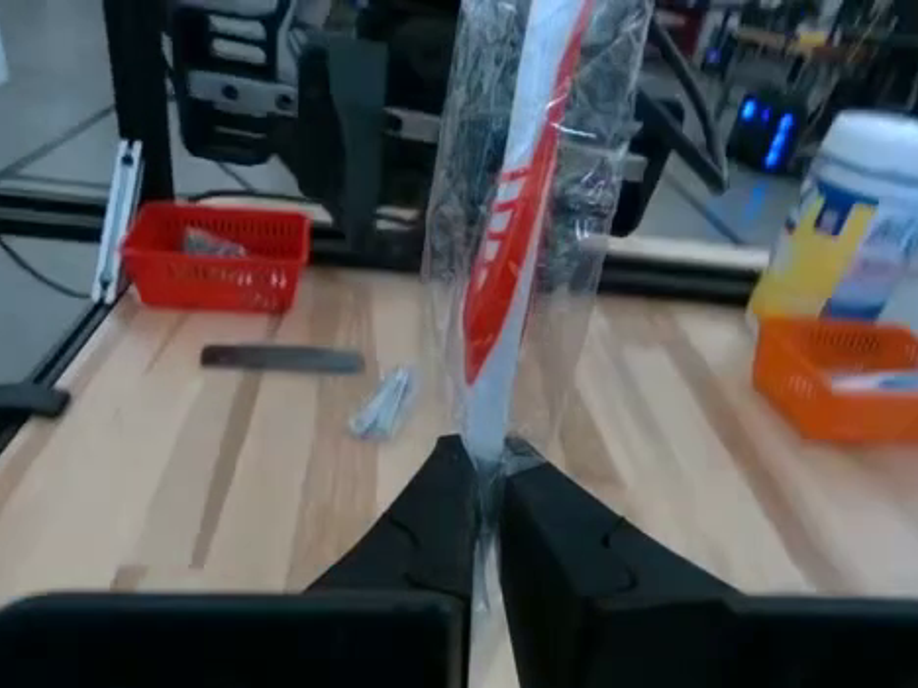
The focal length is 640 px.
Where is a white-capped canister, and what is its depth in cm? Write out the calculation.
Location: (891, 159)
Endpoints: (818, 314), (912, 118)
Span in the image = sqrt((912 - 818)^2 + (314 - 118)^2) = 217 px
Actual span: about 18.3 cm
Distance = focal length * actual span / span in the image = 640 * 18.3 / 217 = 54.0 cm
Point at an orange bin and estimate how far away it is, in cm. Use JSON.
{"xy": [897, 412], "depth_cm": 49.1}
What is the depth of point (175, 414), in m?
0.438
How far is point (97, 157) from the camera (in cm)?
302.9
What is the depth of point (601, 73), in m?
0.082
